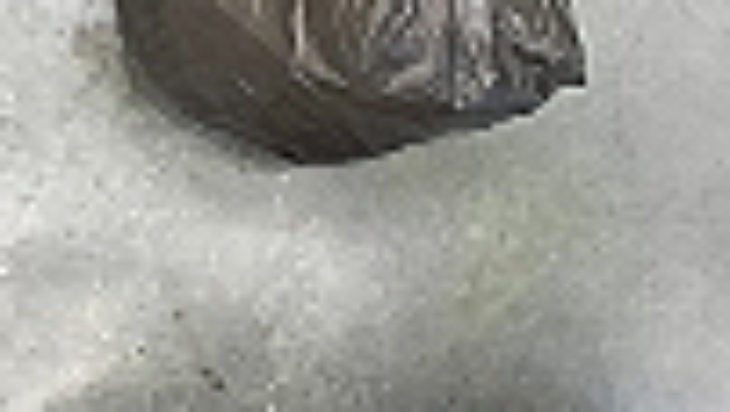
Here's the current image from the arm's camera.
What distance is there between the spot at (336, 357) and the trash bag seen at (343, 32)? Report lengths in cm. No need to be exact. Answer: It's about 36 cm.
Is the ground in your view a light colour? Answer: Yes, the ground is a pale, speckled grey.
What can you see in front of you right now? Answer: A dark brown, shiny, wrinkled object that looks like a plastic bag is partly in view at the top, above a pale, speckled grey surface.
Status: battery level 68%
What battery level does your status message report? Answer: It reports 68%.
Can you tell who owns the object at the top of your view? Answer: No, I can't tell who owns it.
